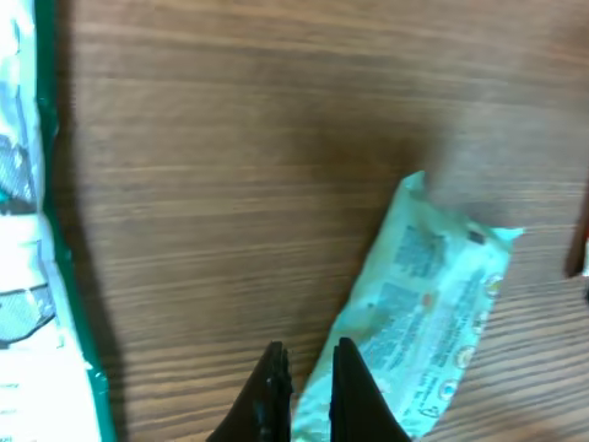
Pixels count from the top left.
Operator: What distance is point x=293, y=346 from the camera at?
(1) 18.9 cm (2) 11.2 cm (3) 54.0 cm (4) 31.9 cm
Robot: (1)
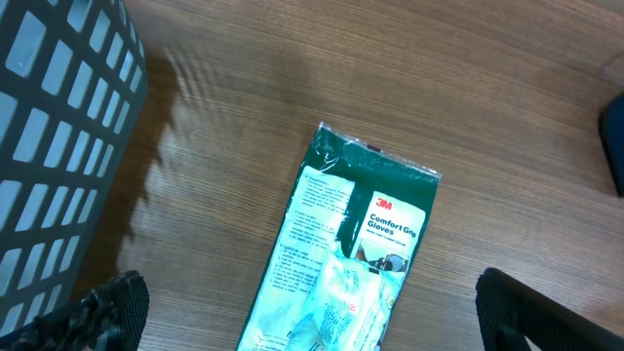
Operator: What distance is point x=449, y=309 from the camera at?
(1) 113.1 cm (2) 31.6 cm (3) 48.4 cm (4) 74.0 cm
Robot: (2)
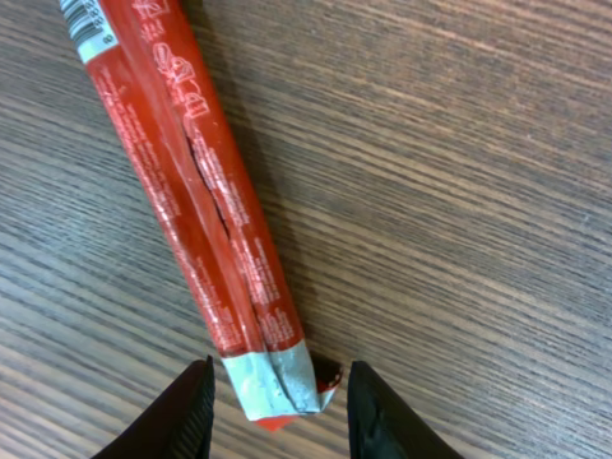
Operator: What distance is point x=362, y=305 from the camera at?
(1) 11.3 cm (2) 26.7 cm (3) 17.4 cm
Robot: (1)
